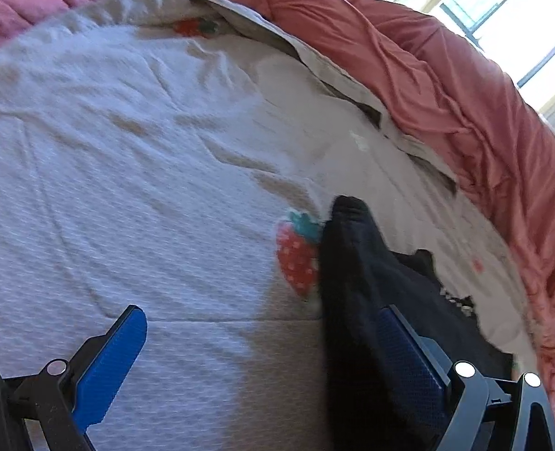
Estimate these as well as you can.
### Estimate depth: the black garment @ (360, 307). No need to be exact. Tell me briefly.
The camera is 0.15 m from the black garment @ (360, 307).

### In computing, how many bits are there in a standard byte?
Eight bits

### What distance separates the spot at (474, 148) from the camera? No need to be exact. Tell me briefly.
Approximately 0.51 m.

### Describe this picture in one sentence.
A gripper with blue-lined fingers is held over a wrinkled pale sheet with a strawberry print, where a dark piece of clothing lies near a bunched reddish cover.

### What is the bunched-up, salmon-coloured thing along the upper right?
It looks like a rumpled duvet or blanket.

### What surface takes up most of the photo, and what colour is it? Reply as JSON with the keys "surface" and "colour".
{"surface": "fabric sheet", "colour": "pale grey"}

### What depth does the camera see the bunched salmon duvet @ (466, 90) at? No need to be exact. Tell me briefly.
Its depth is about 0.47 m.

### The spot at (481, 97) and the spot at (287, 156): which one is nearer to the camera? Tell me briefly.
The spot at (287, 156) is closer.

